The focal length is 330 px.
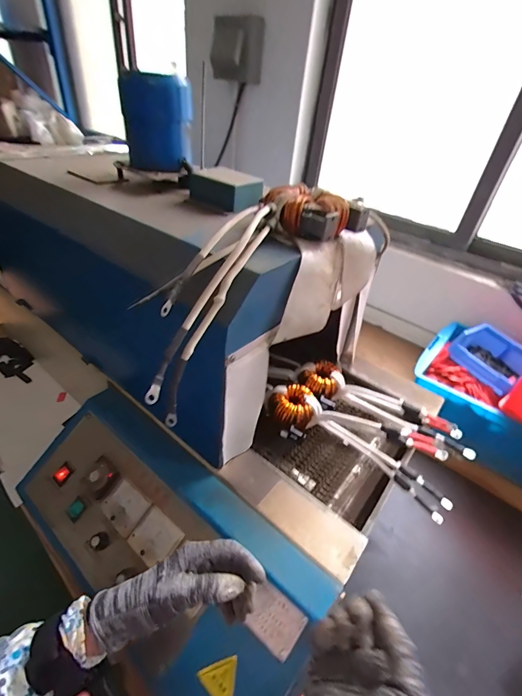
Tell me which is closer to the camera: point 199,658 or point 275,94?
point 199,658

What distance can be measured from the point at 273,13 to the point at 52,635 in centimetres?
168.0

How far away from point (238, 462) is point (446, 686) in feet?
1.568

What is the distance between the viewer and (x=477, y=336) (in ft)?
3.189

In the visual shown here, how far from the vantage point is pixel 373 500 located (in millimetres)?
586

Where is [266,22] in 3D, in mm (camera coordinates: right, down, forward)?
(18, -1152, 1182)

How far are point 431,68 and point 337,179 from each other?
49.7cm

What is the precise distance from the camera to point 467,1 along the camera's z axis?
45.77 inches

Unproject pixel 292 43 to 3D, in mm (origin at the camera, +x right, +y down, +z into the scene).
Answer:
(111, -1070, 1174)

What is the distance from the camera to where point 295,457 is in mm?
576

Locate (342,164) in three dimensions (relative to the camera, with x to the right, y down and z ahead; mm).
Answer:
(339, -764, 1389)

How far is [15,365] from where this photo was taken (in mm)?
926

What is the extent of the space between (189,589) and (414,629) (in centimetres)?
51.3

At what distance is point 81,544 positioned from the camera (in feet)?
1.575

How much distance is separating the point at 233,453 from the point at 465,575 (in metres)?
0.533

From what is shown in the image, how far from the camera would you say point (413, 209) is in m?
1.487

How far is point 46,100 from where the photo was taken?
1683mm

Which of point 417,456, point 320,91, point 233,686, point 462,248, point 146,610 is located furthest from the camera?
point 320,91

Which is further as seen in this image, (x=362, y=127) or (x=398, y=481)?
(x=362, y=127)

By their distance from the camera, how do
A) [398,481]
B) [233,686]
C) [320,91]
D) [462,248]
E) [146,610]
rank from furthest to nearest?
[320,91]
[462,248]
[398,481]
[233,686]
[146,610]

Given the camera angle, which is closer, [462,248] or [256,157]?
[462,248]

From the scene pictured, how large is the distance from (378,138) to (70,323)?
137.0cm

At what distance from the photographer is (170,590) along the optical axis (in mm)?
303
